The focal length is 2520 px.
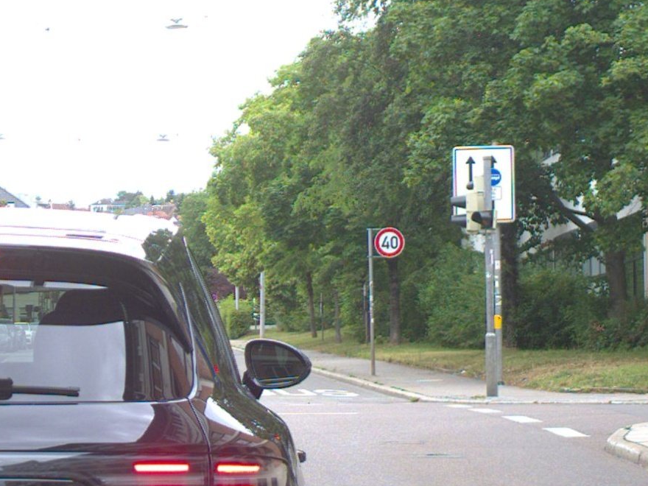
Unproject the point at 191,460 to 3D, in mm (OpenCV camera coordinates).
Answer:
(-285, 465, 5416)

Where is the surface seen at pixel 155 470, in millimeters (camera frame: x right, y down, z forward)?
(-358, 481, 5350)

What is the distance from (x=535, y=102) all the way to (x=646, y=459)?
22.1m

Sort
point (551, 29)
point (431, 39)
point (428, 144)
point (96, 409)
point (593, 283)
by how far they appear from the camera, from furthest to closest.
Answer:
1. point (593, 283)
2. point (428, 144)
3. point (431, 39)
4. point (551, 29)
5. point (96, 409)

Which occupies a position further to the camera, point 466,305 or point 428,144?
point 466,305

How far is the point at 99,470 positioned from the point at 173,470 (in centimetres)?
16

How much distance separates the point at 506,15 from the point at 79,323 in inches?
1532

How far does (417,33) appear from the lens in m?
54.2

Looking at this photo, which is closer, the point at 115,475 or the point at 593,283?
the point at 115,475

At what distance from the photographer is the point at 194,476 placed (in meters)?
5.46

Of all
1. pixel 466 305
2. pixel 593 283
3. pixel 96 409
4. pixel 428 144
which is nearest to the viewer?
pixel 96 409

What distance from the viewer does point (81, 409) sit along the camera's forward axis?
212 inches

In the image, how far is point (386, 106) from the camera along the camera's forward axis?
5572cm

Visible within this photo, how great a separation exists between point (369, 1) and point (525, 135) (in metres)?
10.4

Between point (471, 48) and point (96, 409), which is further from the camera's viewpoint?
point (471, 48)

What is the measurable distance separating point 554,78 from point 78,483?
37311 mm

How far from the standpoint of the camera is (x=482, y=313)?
6666cm

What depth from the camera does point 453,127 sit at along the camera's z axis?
43.9 metres

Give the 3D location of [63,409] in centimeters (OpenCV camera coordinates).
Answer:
(-56, 36, 540)

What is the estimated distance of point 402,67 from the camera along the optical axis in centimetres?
5384

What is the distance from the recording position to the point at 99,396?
212 inches

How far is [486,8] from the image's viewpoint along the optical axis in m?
44.6

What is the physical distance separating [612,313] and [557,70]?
13092mm
